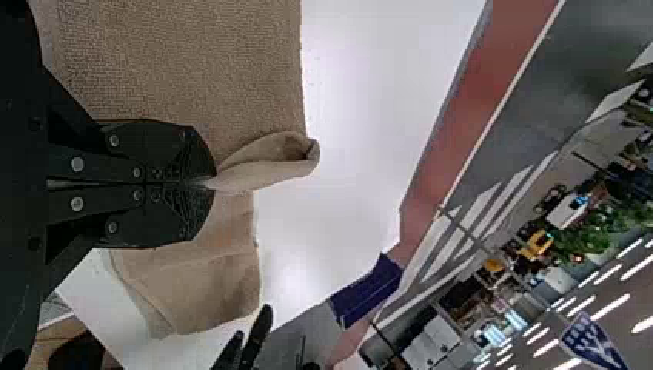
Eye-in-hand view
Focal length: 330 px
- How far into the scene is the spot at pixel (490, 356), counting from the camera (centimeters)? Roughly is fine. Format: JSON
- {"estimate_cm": 773}
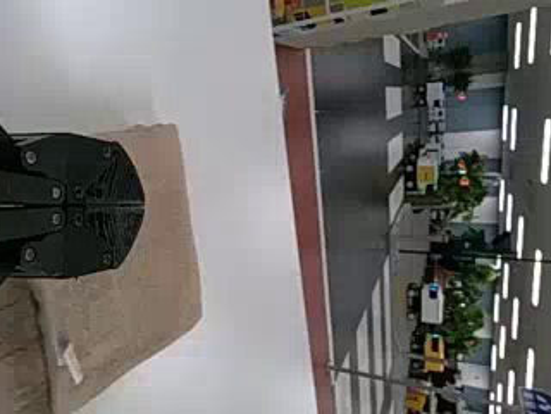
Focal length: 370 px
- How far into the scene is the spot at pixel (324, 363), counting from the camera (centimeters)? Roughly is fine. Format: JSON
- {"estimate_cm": 344}
